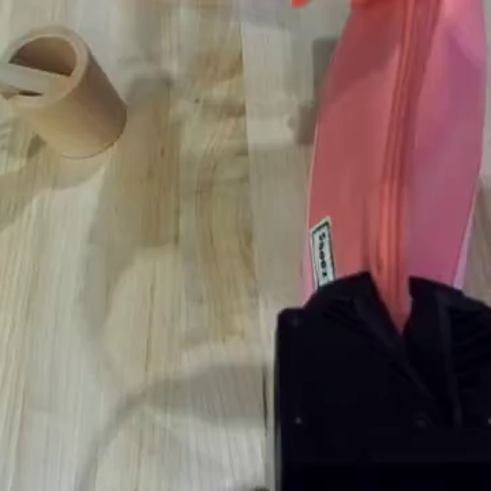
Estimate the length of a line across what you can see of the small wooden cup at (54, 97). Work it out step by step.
Real size ≈ 5.4 cm
Edges: (23, 118), (100, 68)
Size in the image = √((100 - 23)² + (118 - 68)²) = 92 px
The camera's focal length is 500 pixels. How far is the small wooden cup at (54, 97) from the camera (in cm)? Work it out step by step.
Depth = focal length · real size / size in the image = 500 · 5.4 / 92 = 29.3 cm
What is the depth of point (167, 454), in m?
0.260
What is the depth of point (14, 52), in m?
0.298
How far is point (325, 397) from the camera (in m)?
0.108
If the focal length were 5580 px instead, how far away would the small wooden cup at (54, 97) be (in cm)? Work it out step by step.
Depth = focal length · real size / size in the image = 5580 · 5.4 / 92 = 327.5 cm
